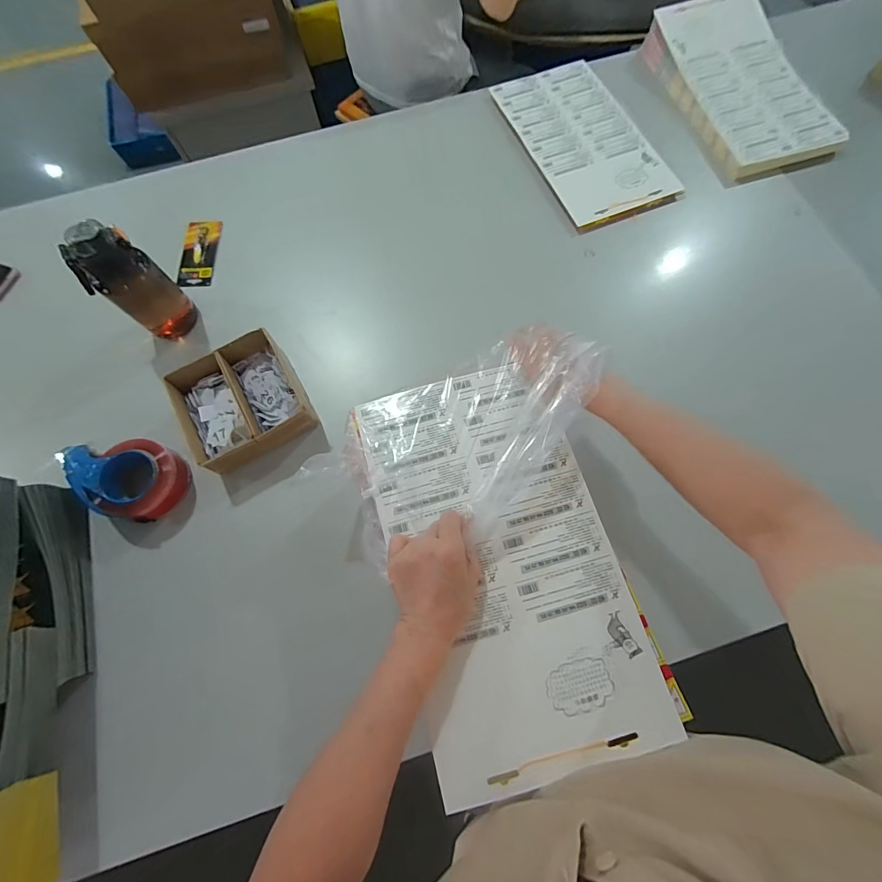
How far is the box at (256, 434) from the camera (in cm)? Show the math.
Edges: (182, 432), (296, 373)
Actual size ≈ 21.1 cm
Size in pixels = √((296 − 182)² + (432 − 373)²) = 128 px
Focal length ≈ 400 px
Distance = focal length × actual size ÷ size in pixels = 400 × 21.1 ÷ 128 = 65.9 cm
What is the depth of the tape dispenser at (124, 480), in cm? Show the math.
Edges: (68, 486), (191, 472)
Actual size ≈ 19.3 cm
Size in pixels = √((191 − 68)² + (486 − 472)²) = 124 px
Distance = focal length × actual size ÷ size in pixels = 400 × 19.3 ÷ 124 = 62.3 cm
